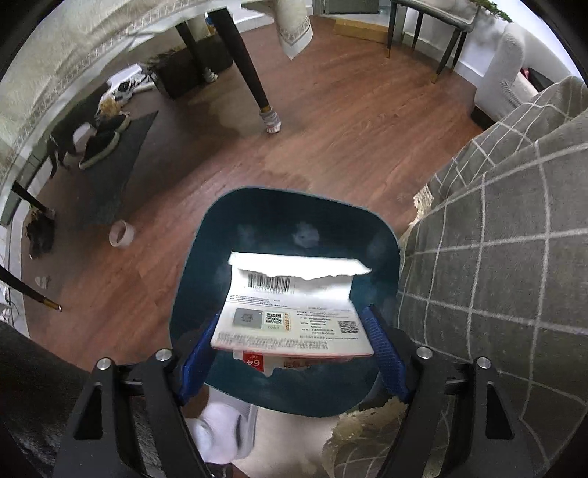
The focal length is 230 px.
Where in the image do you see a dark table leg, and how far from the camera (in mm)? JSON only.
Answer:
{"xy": [251, 70], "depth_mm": 429}

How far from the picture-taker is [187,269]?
0.749 ft

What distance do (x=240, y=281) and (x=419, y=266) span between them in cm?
12.4

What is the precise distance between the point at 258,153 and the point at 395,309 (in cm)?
58.0

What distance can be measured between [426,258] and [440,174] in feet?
0.67

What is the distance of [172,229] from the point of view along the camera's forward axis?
559 mm

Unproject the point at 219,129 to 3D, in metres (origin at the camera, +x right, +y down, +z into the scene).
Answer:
(-0.251, -0.405, 0.665)

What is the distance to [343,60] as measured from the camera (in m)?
0.80

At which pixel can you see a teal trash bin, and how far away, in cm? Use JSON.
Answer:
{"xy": [191, 279], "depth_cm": 23.9}

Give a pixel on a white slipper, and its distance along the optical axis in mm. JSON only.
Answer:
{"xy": [224, 433], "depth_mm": 296}

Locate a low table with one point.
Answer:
[495,257]

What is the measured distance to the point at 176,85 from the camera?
71.1 centimetres

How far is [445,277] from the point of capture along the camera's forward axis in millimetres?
109

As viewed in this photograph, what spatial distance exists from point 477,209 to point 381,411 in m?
0.28

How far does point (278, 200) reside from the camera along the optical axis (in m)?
0.26

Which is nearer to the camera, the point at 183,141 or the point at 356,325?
the point at 356,325

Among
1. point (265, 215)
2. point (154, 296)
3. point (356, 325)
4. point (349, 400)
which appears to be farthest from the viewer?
point (154, 296)

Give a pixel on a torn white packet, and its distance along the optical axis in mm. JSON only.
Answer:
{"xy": [294, 290], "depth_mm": 117}

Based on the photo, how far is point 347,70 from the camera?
0.76 meters

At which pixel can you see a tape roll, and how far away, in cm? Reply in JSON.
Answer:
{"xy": [121, 233], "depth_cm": 55.3}

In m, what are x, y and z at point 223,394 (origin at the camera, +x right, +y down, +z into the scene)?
(-0.142, 0.299, 0.376)

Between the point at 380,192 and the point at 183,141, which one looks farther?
the point at 183,141

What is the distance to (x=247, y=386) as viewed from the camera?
0.21 m
